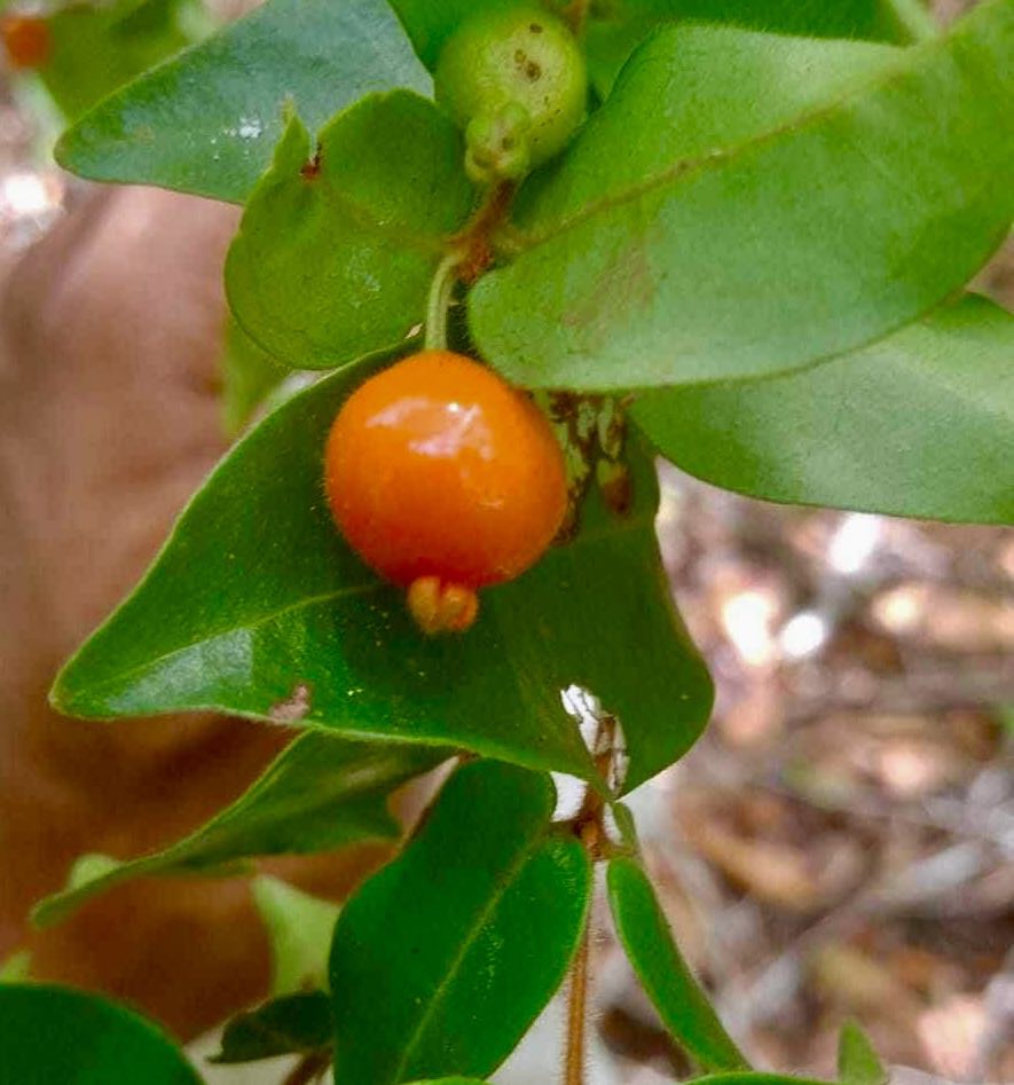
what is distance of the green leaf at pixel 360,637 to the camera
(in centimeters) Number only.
13
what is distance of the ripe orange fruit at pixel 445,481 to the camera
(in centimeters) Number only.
12
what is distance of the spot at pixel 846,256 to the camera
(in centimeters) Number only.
11
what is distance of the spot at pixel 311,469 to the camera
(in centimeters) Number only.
13
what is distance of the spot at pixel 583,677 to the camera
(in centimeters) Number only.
14
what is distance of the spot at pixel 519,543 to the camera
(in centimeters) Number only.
12
